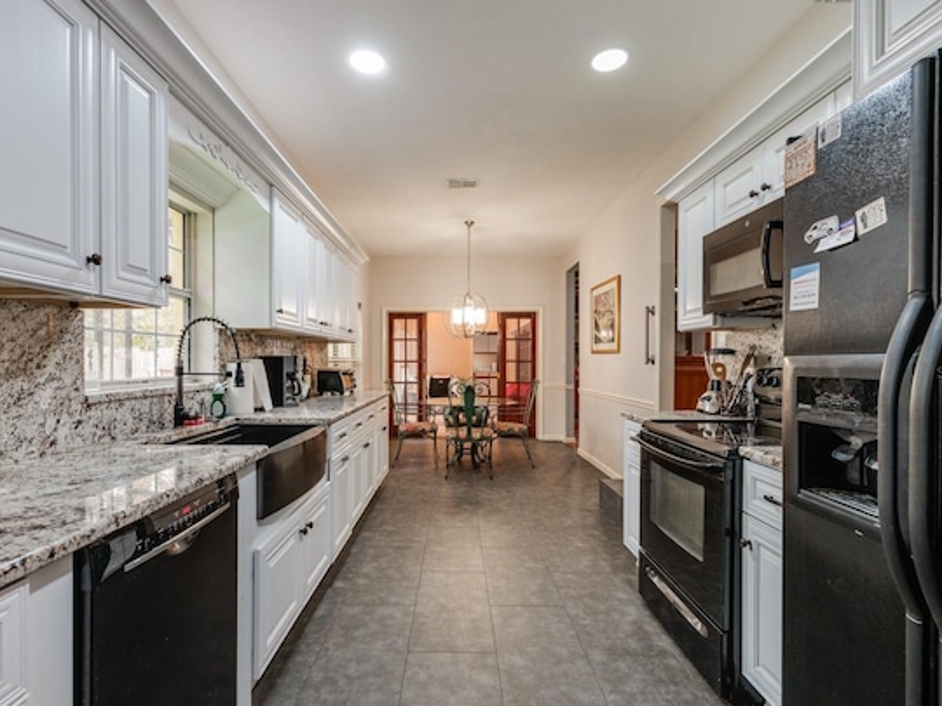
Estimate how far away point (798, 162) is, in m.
1.21
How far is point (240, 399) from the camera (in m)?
2.62
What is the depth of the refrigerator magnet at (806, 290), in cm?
117.6
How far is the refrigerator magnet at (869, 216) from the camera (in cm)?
99.1
